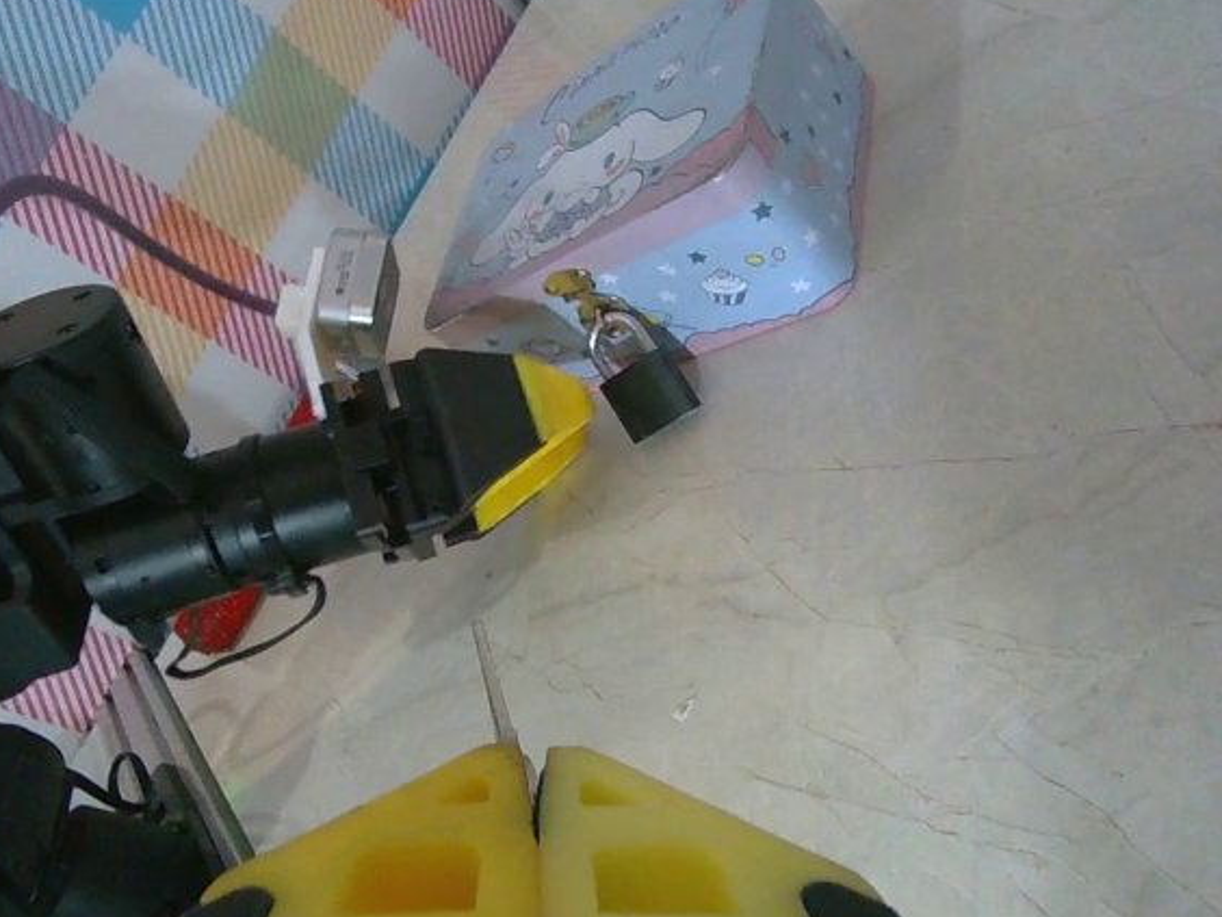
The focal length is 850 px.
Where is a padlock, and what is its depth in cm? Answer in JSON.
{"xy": [648, 393], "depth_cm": 32.3}
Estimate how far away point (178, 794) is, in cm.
50.8
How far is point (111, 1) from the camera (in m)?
0.669
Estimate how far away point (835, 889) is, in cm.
6.3
